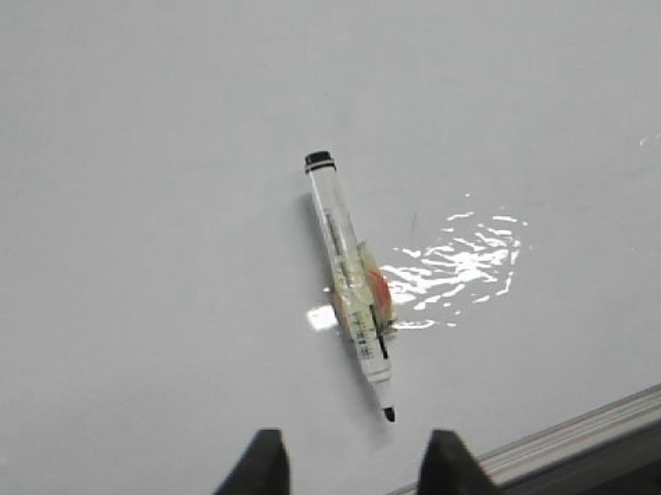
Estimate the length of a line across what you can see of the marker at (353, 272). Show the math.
Real span ≈ 13.6 cm
Opposite edges: (319, 151), (395, 418)
Span in the image = √((395 - 319)² + (418 - 151)²) = 278 px
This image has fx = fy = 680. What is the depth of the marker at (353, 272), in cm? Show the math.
Depth = focal length × real span / span in the image = 680 × 13.6 / 278 = 33.3 cm
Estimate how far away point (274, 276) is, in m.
0.351
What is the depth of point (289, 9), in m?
0.365
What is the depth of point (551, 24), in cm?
38.1
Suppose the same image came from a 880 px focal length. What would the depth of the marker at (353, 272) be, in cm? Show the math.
Depth = focal length × real span / span in the image = 880 × 13.6 / 278 = 43.1 cm
